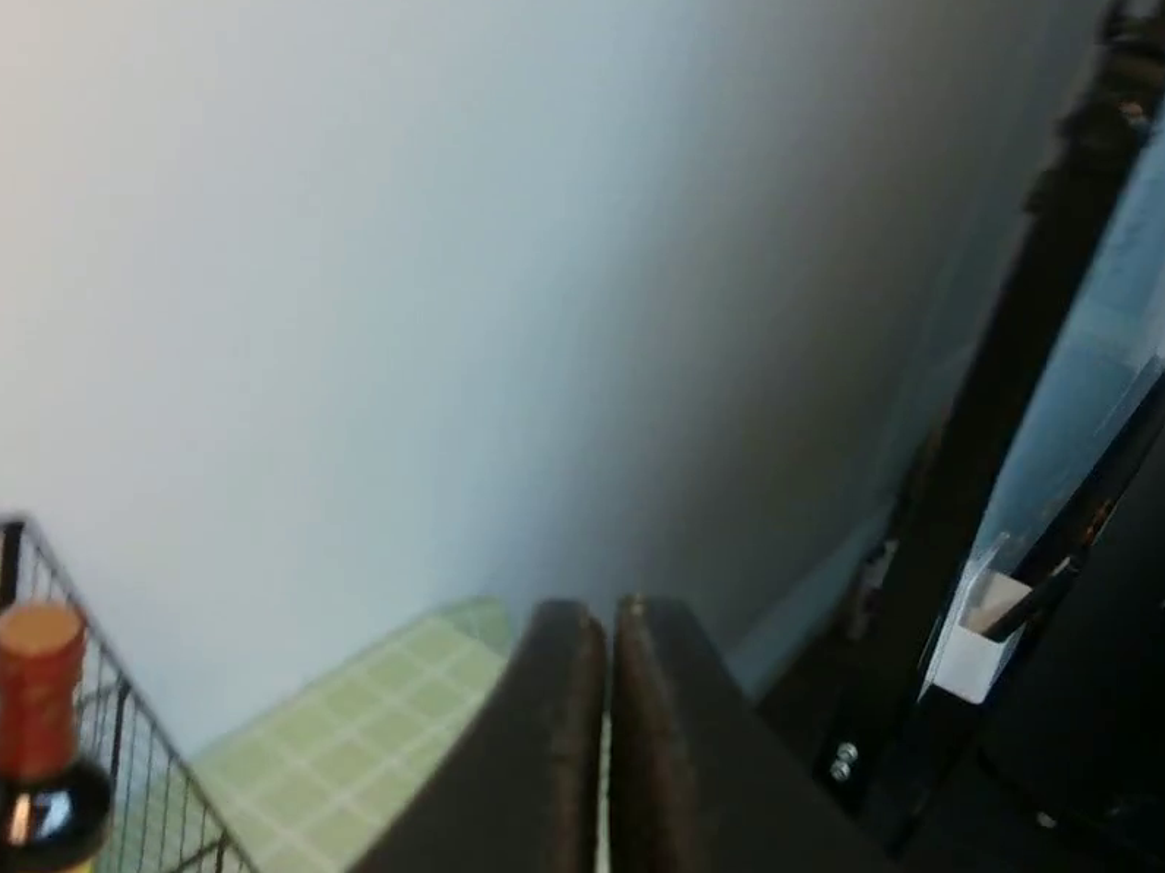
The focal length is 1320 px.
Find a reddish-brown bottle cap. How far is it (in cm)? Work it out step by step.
Location: (38, 660)
Endpoints: (38, 601), (38, 777)
Apparent span = 777 − 601 = 176 px
Real span ≈ 6.6 cm
Depth = focal length × real span ÷ apparent span = 1320 × 6.6 ÷ 176 = 49.5 cm
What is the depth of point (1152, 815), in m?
1.043
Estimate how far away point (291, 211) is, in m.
0.673
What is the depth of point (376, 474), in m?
0.865
